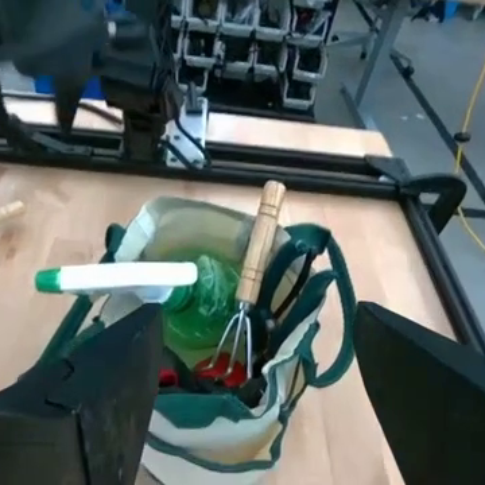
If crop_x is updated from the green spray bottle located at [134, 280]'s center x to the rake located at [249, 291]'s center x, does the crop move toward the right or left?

right

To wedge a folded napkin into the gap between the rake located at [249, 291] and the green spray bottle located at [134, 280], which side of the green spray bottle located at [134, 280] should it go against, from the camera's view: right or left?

right

